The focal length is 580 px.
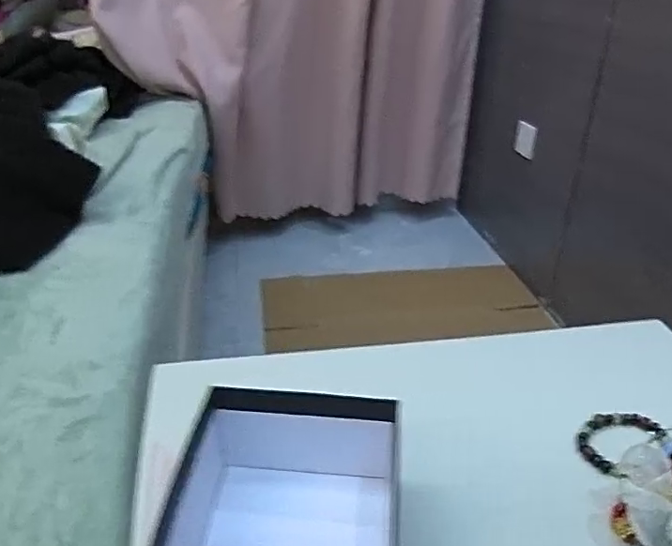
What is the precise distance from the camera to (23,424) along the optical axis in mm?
359

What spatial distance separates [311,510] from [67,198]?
1.804ft

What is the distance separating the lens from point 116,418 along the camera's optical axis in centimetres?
37.3

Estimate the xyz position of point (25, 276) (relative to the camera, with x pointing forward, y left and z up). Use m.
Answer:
(0.570, 0.343, 0.014)

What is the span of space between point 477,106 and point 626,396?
1.501 meters

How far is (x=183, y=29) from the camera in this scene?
4.426 feet

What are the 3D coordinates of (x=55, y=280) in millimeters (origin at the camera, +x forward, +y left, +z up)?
(558, 297, 5)

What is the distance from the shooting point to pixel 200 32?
1.362 m

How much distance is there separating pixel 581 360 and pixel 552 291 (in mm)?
944

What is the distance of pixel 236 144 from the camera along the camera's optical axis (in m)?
1.496

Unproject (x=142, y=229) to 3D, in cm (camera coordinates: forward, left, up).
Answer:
(67.4, 23.6, 5.9)

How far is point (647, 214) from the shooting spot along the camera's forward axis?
948 mm

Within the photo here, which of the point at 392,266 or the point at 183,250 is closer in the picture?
the point at 183,250

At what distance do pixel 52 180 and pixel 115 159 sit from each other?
0.274 m

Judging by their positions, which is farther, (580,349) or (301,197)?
(301,197)

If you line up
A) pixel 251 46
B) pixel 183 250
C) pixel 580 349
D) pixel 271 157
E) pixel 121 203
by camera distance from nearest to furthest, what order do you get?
pixel 580 349 → pixel 121 203 → pixel 183 250 → pixel 251 46 → pixel 271 157

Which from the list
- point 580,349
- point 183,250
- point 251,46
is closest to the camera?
point 580,349

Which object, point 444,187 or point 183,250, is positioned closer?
point 183,250

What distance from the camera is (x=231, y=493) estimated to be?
30.4 centimetres

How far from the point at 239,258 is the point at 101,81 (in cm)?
62.9

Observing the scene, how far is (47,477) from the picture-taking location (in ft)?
1.042

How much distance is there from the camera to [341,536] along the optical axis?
278 millimetres

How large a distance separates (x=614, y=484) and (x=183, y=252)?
694mm
